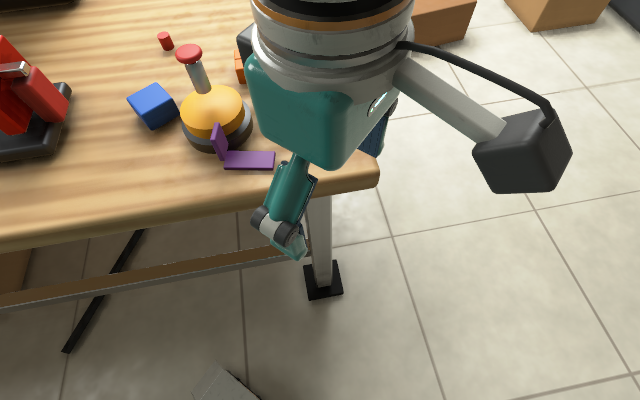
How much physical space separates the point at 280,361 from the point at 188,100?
2.942 feet

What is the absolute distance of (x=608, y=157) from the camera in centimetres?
146.0

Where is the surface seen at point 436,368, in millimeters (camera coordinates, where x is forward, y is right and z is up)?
(1068, 377, -545)

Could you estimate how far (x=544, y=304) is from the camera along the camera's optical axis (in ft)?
3.79

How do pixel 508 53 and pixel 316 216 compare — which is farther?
pixel 508 53

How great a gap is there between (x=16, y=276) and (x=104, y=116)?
106.7 cm

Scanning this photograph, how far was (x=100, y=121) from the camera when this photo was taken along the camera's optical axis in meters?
0.59

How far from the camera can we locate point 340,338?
112.2 centimetres

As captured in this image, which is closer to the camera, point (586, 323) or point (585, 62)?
point (586, 323)

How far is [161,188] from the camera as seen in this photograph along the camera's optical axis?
51.5cm

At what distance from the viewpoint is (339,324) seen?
1145 mm

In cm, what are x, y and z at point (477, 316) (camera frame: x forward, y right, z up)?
(114.4, 54.5, -40.3)

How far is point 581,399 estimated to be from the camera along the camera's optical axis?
1.01m

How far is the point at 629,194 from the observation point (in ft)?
4.47

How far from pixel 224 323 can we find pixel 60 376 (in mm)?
548

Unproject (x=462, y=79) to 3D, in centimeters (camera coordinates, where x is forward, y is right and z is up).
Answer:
(173.9, 75.1, 63.5)

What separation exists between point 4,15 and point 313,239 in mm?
899

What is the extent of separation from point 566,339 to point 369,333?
2.137ft

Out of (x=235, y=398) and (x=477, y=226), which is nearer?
(x=235, y=398)

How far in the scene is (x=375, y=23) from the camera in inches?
4.34

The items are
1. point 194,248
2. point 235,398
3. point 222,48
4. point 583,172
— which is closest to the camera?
point 222,48

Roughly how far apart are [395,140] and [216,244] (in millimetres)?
921

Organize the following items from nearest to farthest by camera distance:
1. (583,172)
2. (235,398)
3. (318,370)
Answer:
(235,398) < (318,370) < (583,172)
